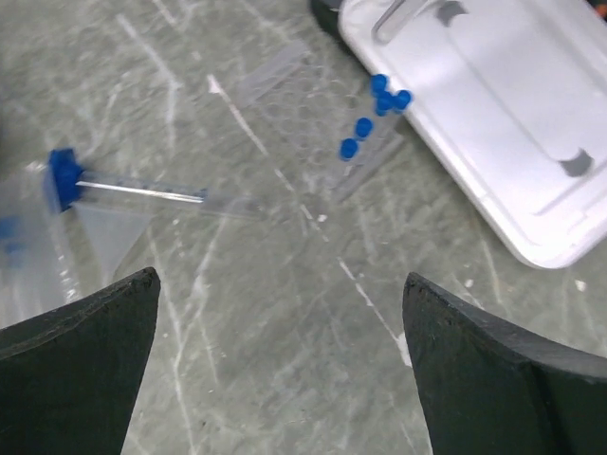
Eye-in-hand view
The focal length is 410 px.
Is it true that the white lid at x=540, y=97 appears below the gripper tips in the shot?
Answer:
No
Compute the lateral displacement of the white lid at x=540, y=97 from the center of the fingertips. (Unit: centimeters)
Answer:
Right by 22.6 cm
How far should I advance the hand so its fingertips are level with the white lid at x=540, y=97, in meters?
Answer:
About 0.251 m
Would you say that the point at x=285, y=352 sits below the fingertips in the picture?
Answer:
Yes
